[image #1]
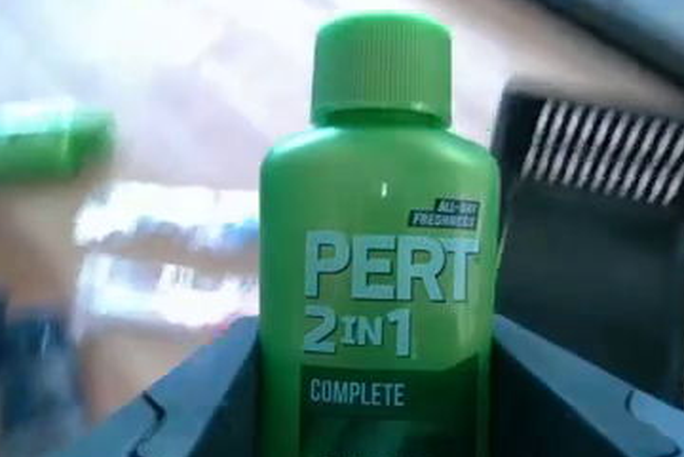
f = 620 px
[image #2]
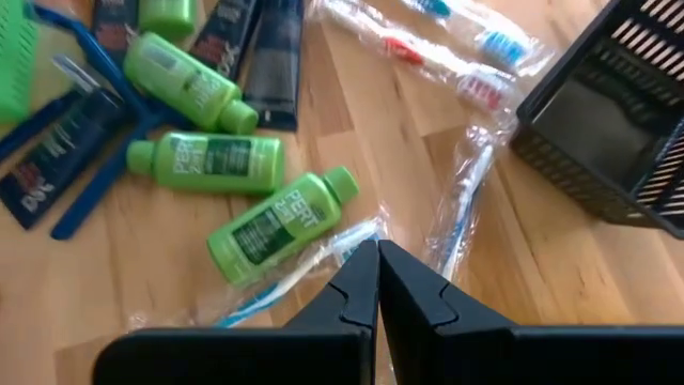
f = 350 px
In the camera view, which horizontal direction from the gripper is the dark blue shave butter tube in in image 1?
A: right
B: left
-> B
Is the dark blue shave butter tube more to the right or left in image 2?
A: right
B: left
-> B
